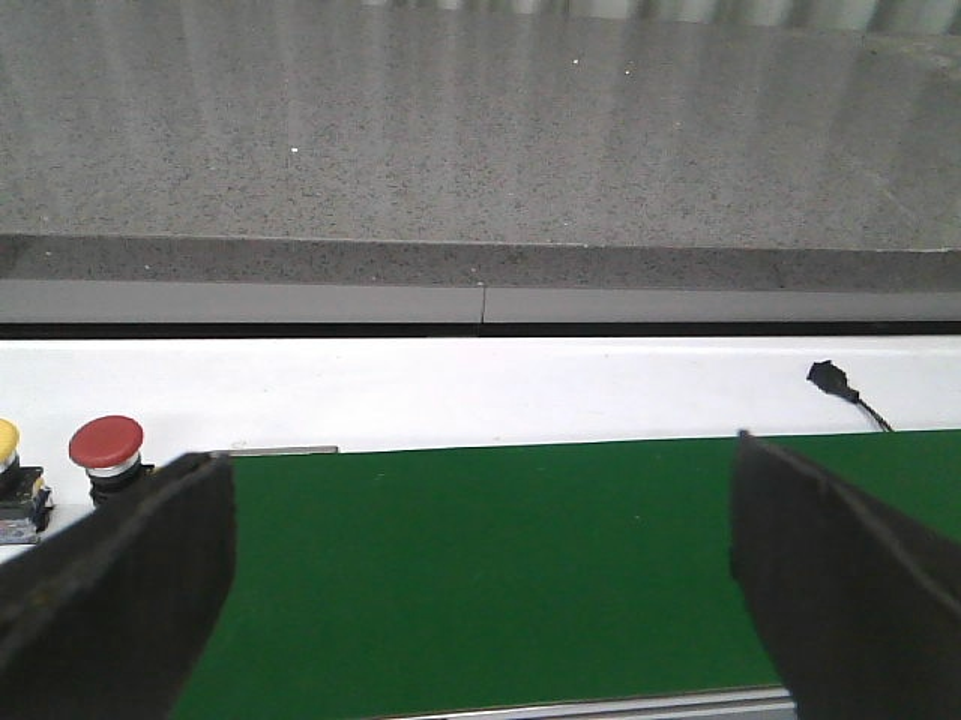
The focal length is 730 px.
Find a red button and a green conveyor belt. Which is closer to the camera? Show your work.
Red button: pixel (108, 441), depth ≈ 41.2 cm
Green conveyor belt: pixel (422, 581), depth ≈ 36.4 cm
Depths: 36.4 < 41.2
Closer: green conveyor belt
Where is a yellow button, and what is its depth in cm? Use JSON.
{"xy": [8, 431], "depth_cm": 41.3}
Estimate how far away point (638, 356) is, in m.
0.621
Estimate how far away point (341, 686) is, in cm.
32.0
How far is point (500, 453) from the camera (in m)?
0.432
